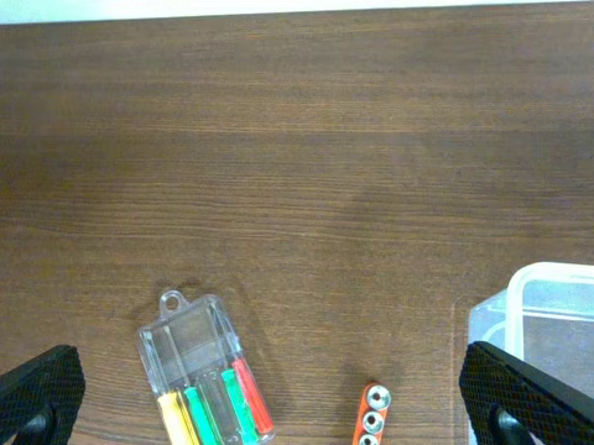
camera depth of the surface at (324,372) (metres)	0.30
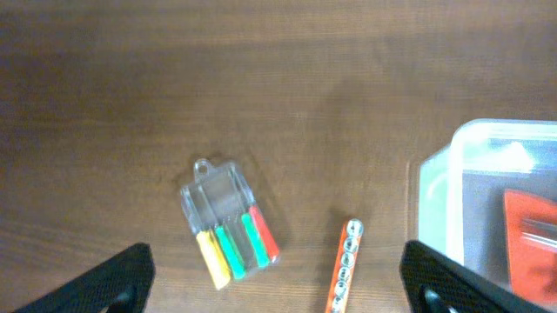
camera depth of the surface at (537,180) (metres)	0.28
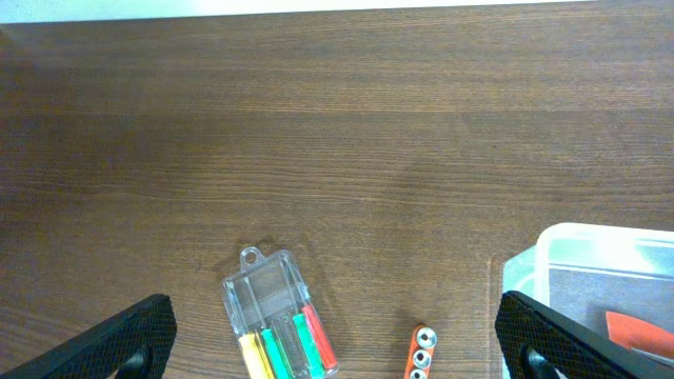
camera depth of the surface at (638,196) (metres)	0.32
